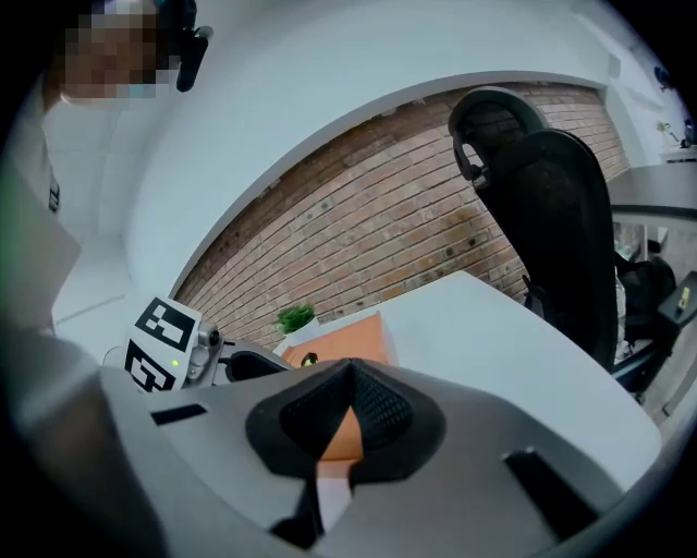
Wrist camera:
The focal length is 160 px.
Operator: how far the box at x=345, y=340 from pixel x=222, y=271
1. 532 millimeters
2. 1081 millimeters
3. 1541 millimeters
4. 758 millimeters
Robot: 2
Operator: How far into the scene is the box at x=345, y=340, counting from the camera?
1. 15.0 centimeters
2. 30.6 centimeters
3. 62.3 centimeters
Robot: 2
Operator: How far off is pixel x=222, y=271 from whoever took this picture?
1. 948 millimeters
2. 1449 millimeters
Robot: 1
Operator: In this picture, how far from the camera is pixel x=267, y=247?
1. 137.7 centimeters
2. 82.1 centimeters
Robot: 2
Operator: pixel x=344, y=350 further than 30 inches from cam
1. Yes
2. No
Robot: 2
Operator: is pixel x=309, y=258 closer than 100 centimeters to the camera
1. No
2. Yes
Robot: 2
